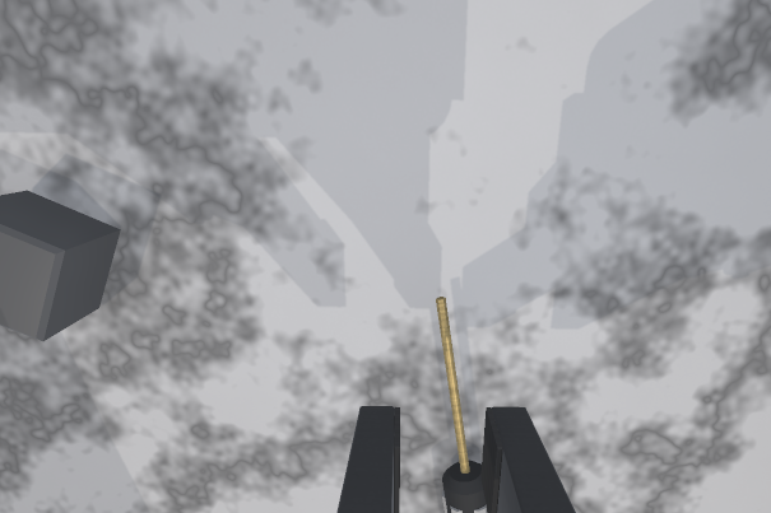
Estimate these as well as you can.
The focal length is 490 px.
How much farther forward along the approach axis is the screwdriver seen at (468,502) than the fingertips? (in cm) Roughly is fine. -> 3 cm
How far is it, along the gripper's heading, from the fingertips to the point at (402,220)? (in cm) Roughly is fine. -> 5 cm
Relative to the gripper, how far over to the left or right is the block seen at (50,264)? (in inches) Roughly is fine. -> left by 4 in
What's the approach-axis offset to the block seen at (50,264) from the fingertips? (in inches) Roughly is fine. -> 1 in
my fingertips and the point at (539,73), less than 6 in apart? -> yes
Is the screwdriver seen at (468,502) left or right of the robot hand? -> right
